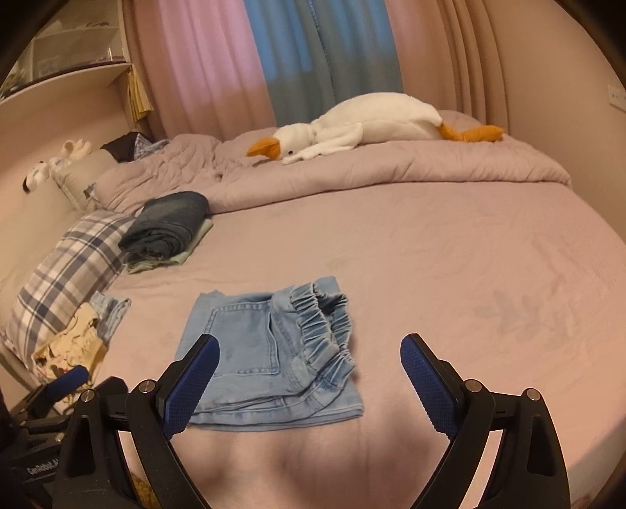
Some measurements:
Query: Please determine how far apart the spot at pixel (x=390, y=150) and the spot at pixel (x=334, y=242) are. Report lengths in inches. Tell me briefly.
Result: roughly 14 inches
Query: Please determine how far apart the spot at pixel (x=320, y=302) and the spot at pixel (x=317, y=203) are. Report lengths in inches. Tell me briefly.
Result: roughly 15 inches
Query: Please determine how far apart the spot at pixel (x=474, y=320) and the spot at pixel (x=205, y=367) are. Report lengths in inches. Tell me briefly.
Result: roughly 12 inches
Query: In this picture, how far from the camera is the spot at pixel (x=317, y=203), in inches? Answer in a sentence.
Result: I'd estimate 23 inches.
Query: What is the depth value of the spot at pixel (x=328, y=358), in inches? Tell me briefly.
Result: Maybe 8 inches.
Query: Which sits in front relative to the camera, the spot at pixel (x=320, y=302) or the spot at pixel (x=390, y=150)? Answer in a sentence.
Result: The nearer one is the spot at pixel (x=320, y=302).
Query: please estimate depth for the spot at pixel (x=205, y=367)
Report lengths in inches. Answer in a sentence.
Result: That's 4 inches.
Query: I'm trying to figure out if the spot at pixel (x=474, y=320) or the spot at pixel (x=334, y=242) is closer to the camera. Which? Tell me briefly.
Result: the spot at pixel (x=474, y=320)
